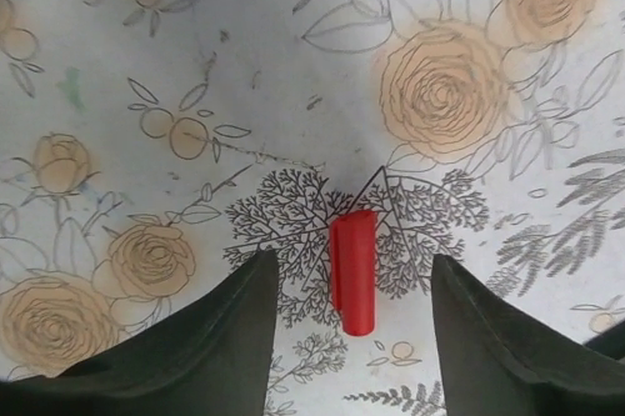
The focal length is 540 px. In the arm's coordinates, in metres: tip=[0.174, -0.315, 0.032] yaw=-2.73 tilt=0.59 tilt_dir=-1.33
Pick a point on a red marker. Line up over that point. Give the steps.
Red marker: pixel (353, 229)
Where the gripper would land: (351, 240)
Error right in the image ≈ 0.001 m
Error up in the image ≈ 0.004 m
Image right, in the arm's axes = (cos(yaw), sin(yaw)) = (cos(-2.73), sin(-2.73)) = (-0.916, -0.400)
Image up, in the arm's axes = (-sin(yaw), cos(yaw)) = (0.400, -0.916)
Move = error right × image right + error up × image up = 0.001 × (-0.916, -0.400) + 0.004 × (0.400, -0.916) = (0.001, -0.004) m
New position = tip + move = (0.174, -0.315) + (0.001, -0.004) = (0.175, -0.319) m
Length of the move = √(0.001² + (-0.004)²) = 0.004 m
Lined up already (within 0.02 m)? 0.004 < 0.02, so yes
